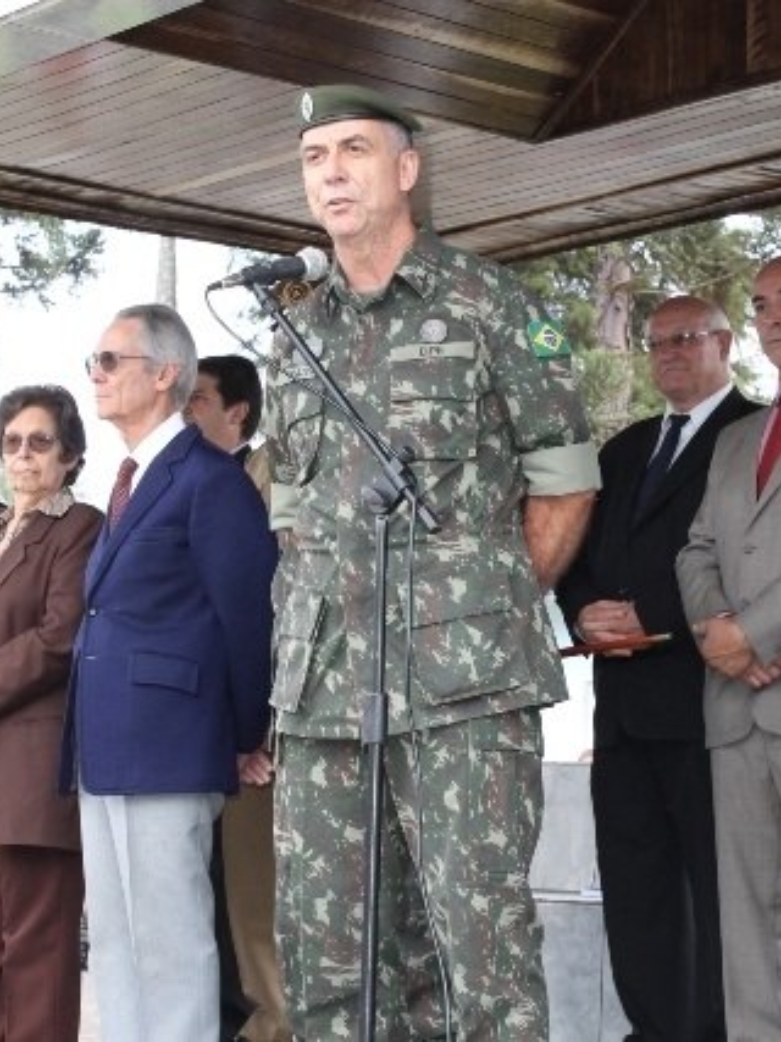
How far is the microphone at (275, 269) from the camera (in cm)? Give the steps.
Edge pixels: (209, 284), (327, 273)
Actual size across the line of sight ≈ 20.5 cm
Size in pixels = √((327 − 209)² + (284 − 273)²) = 119 px
Focal length ≈ 2390 px
Depth = focal length × actual size ÷ size in pixels = 2390 × 20.5 ÷ 119 = 411.7 cm
